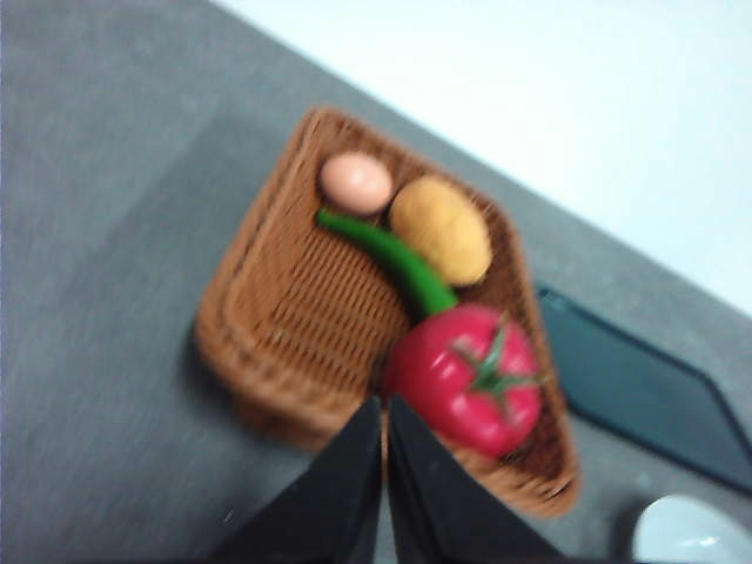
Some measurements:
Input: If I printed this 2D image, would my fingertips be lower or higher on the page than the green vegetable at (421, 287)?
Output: Lower.
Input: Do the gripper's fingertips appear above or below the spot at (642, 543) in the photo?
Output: Above.
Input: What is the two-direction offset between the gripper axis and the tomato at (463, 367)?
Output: 0.036 m right, 0.055 m down.
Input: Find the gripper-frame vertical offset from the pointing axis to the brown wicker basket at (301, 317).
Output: 0.058 m down.
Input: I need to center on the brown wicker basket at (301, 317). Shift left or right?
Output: Left.
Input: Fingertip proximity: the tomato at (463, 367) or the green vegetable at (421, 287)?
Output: The tomato.
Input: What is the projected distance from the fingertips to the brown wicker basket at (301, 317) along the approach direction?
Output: ~0.181 m.
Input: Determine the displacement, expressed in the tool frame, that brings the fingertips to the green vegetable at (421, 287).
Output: 0.023 m right, 0.057 m down, 0.228 m forward.
